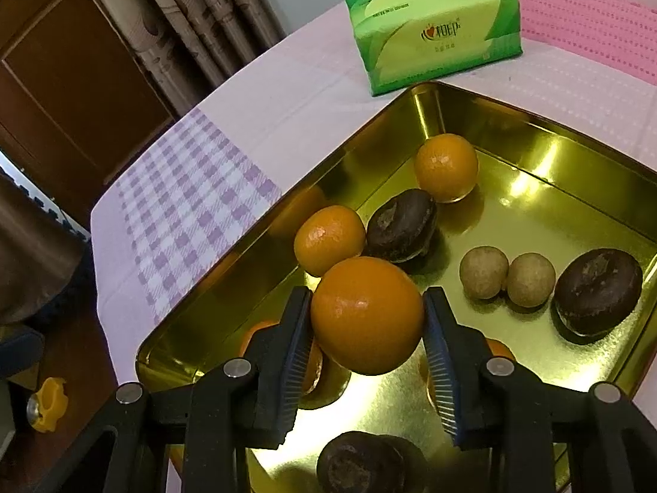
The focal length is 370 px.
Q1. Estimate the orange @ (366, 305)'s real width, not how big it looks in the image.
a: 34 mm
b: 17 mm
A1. a

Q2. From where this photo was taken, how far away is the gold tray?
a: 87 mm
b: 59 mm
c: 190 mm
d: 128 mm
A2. c

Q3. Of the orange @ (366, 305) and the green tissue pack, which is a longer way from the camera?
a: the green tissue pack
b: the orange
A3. a

